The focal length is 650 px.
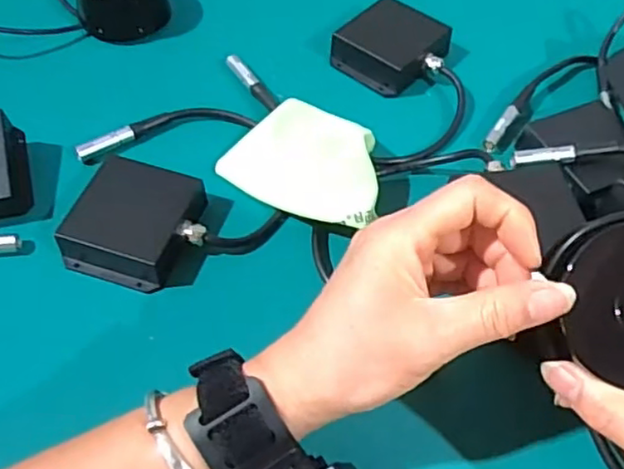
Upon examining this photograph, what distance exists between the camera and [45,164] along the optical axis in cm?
43.8

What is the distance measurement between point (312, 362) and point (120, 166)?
211 mm

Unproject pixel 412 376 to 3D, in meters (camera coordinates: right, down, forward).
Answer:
(0.041, 0.057, 0.260)

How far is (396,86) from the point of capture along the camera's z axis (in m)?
0.495

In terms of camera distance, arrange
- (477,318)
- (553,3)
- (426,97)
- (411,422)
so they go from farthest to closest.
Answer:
(553,3) > (426,97) > (411,422) > (477,318)

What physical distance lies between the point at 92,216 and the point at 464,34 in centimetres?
34.1

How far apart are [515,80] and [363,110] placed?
127mm

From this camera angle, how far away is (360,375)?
0.258 m

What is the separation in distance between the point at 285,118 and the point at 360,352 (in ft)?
0.762

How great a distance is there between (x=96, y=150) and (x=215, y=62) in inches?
5.06

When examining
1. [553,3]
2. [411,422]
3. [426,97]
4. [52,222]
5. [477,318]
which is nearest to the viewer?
[477,318]

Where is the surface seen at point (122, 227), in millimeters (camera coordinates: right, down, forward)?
(-112, -4, 383)

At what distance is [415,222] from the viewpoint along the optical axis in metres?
0.268

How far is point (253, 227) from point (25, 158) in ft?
0.507

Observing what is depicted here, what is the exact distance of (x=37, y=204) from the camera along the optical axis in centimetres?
42.6

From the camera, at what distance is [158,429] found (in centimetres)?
26.7

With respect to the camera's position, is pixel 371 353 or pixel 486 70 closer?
pixel 371 353

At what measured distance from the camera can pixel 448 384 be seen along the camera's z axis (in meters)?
0.353

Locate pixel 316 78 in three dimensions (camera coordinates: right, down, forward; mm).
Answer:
(3, -120, 505)

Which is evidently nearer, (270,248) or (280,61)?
(270,248)

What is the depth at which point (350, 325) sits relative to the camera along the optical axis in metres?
0.259

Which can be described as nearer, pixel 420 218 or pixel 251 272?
pixel 420 218

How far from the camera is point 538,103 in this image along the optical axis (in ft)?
1.643
